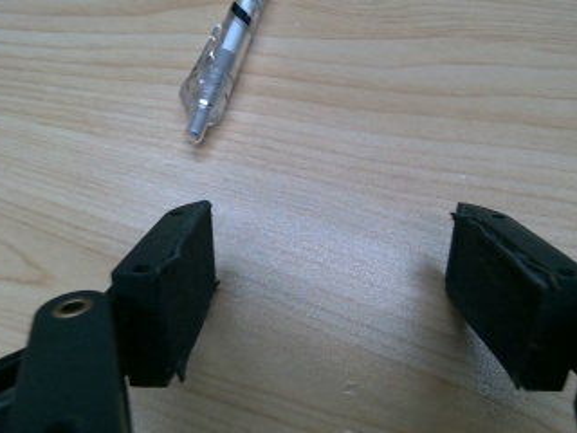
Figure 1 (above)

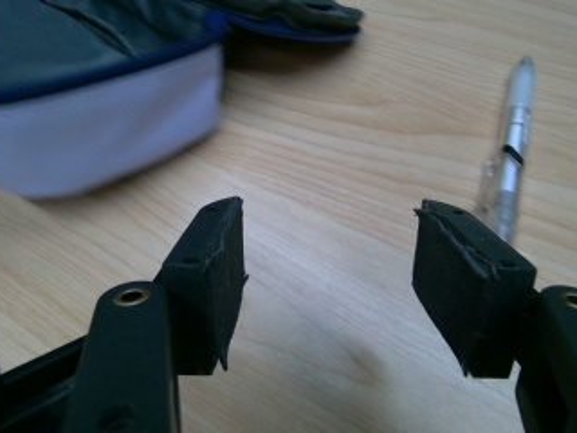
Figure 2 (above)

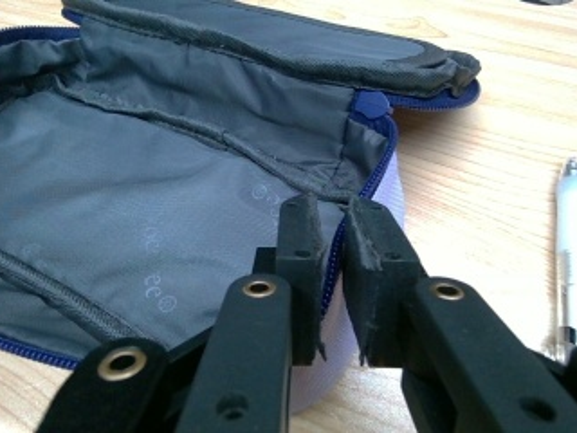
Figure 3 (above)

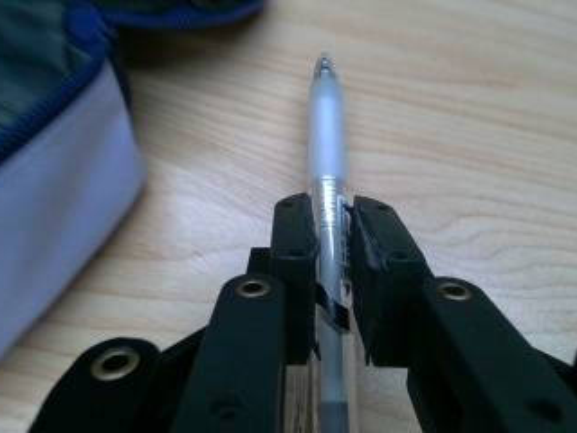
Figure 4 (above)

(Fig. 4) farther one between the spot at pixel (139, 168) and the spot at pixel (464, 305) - the spot at pixel (139, 168)
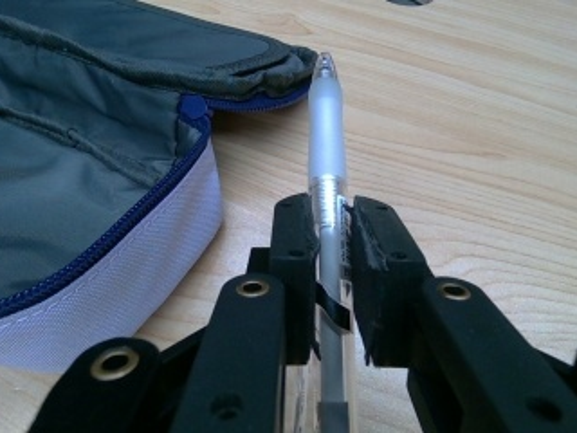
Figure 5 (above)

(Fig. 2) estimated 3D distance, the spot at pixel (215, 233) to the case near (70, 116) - 3.5 inches
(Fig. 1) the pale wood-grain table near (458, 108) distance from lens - 5.3 inches
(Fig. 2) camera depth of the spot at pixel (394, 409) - 4.6 inches
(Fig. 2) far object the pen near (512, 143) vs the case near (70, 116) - the pen
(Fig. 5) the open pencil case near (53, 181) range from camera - 6.9 inches
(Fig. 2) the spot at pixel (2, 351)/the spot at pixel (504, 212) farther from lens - the spot at pixel (504, 212)
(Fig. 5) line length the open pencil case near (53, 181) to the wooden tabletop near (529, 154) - 9.3 inches
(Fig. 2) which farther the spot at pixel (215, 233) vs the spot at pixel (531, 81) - the spot at pixel (531, 81)
